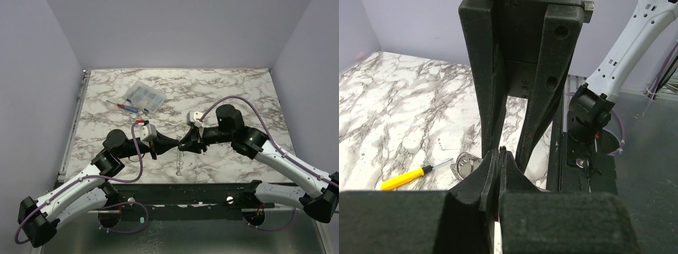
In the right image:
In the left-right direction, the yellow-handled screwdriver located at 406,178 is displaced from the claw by 20.3 cm to the left.
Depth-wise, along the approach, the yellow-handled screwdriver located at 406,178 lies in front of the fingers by 11.2 cm.
